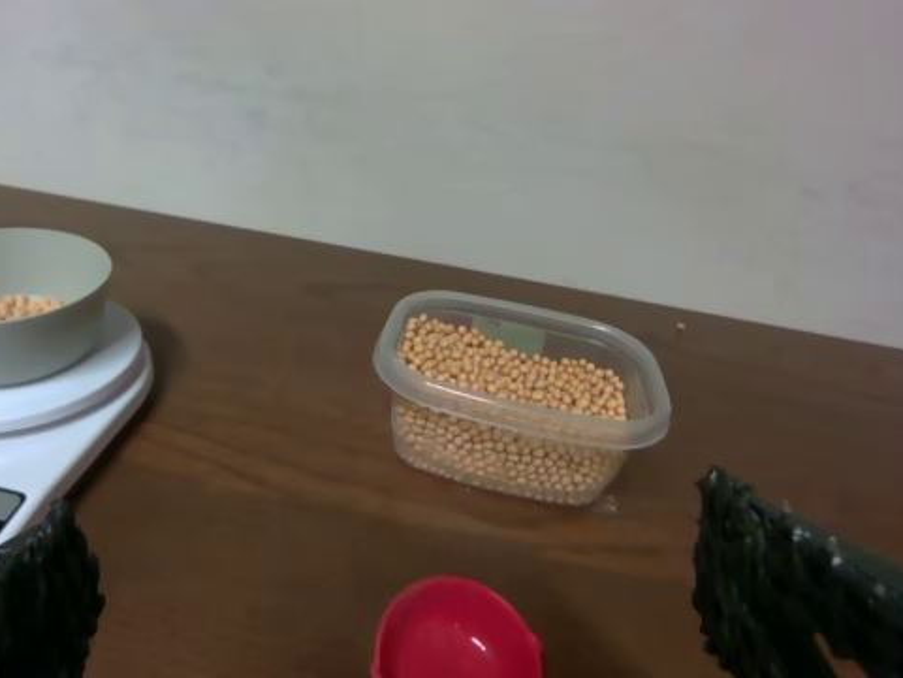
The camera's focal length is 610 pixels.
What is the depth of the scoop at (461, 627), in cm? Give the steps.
Actual size ≈ 5.7 cm
Edge pixels: (380, 627), (527, 627)
Size in the image = 527 − 380 = 147 px
Distance from the camera = focal length × actual size ÷ size in the image = 610 × 5.7 ÷ 147 = 23.7 cm
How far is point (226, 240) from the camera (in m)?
0.608
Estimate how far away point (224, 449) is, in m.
0.355
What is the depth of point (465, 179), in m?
0.578
